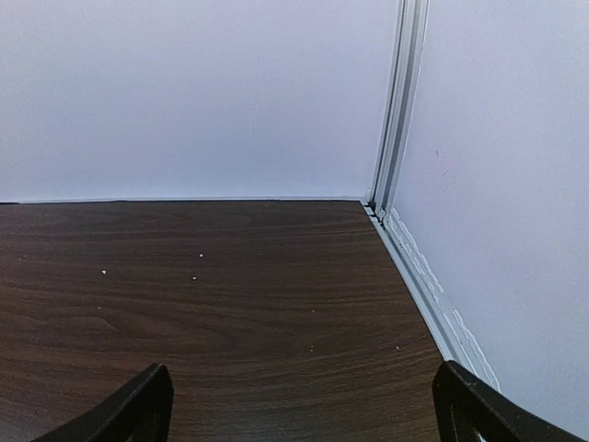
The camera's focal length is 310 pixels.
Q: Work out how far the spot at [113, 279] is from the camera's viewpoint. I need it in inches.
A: Around 11.2 inches
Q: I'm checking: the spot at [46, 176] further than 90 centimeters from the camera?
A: Nope
